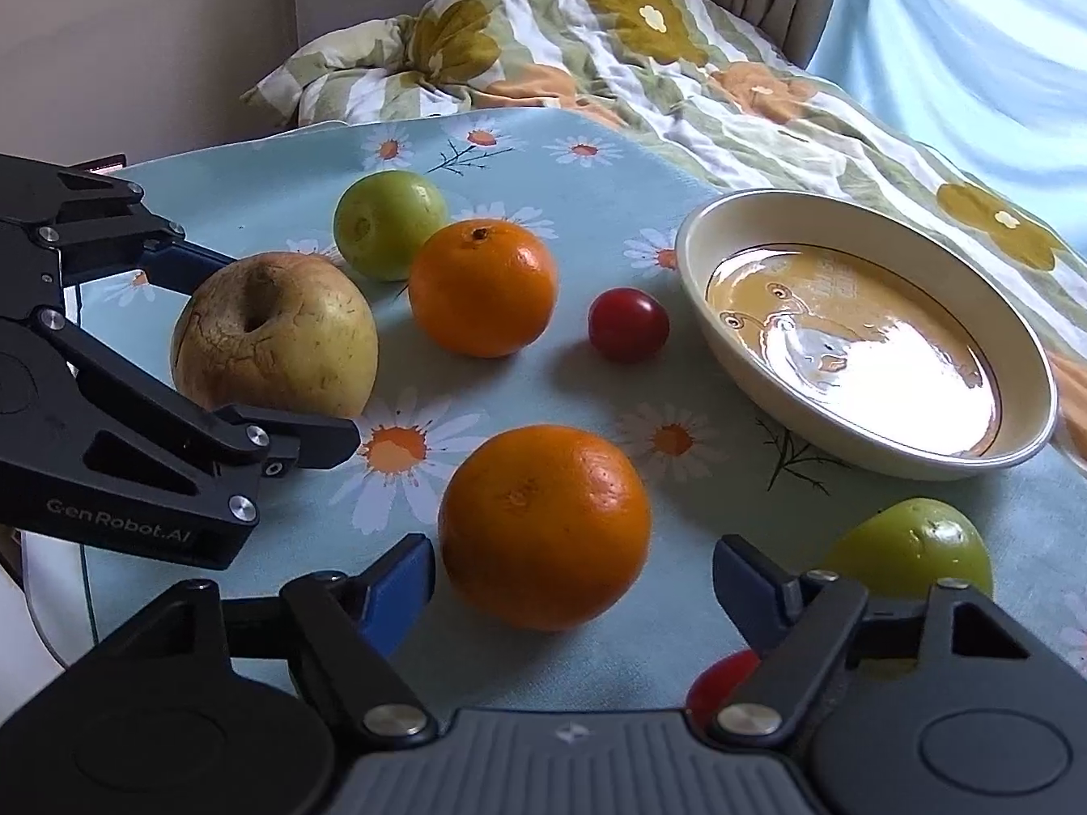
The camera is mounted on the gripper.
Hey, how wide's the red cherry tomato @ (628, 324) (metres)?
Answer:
about 0.033 m
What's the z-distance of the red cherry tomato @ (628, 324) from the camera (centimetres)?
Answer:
about 23.9 cm
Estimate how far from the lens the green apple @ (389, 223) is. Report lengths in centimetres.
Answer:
about 24.9 cm
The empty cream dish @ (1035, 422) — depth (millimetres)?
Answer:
about 206 mm
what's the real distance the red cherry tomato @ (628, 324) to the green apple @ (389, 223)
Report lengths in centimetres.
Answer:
about 11.3 cm
